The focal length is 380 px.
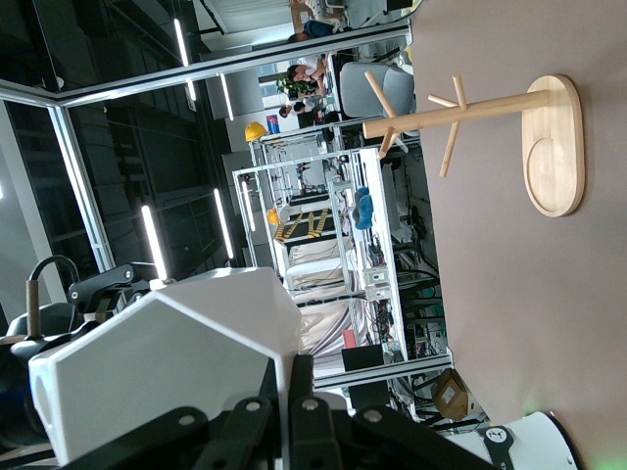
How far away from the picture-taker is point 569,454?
66.9 centimetres

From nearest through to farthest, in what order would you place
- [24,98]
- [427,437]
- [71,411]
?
[427,437]
[71,411]
[24,98]

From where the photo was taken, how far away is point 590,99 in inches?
19.64

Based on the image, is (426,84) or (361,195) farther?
(361,195)

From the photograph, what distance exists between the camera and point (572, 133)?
20.65 inches

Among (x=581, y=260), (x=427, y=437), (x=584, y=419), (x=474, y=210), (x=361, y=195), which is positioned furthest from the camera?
(x=361, y=195)

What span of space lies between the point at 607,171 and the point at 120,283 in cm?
58.3

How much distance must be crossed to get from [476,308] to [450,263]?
191mm

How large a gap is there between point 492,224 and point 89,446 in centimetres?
86.0

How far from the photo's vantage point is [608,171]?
1.605ft

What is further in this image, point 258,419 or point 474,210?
point 474,210

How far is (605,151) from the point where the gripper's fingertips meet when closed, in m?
0.53

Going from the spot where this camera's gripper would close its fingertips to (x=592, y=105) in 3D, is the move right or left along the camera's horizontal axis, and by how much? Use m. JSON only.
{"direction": "right", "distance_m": 0.376}

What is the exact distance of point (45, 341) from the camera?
0.27 metres

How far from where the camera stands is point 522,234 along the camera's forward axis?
0.73 metres

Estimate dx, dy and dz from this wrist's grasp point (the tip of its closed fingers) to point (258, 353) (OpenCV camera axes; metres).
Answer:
(-0.021, 0.004, 0.043)

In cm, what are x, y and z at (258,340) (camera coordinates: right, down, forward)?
(-2.0, 3.6, 13.2)

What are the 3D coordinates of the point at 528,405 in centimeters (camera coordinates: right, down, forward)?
(46.4, 37.0, 81.9)

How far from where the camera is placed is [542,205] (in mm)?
622

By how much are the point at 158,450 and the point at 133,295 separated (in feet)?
0.78

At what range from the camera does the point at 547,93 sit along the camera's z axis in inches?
21.96

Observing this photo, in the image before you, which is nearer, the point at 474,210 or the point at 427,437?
the point at 427,437

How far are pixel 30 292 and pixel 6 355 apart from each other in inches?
1.81

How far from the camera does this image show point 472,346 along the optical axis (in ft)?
3.62

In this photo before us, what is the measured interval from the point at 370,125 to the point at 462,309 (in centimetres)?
77.9

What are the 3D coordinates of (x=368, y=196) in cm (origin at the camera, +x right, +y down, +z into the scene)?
(36.0, -27.4, 258.8)

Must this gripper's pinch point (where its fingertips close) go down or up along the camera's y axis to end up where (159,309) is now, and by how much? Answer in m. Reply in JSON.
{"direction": "up", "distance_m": 0.028}
